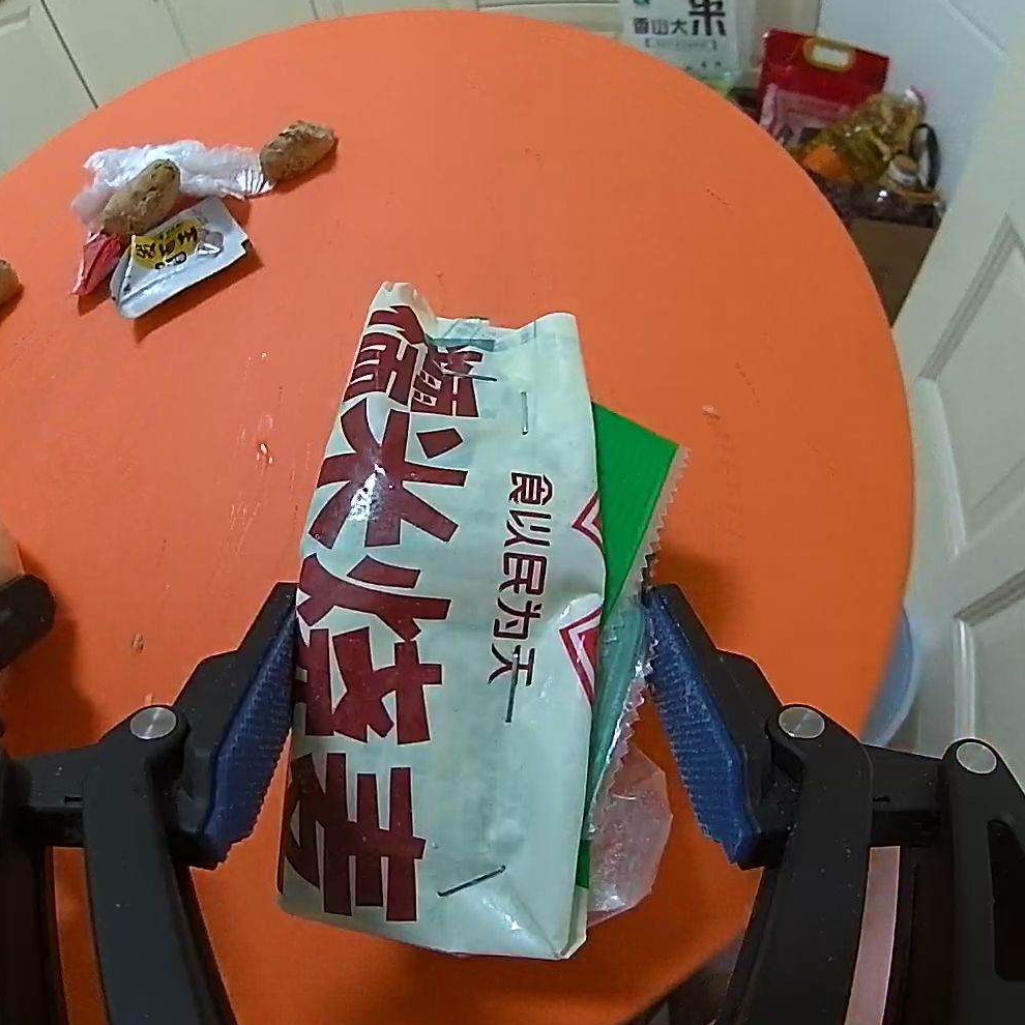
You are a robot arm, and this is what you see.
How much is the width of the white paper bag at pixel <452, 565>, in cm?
4.8 centimeters
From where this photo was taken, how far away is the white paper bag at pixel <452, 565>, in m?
0.100 meters
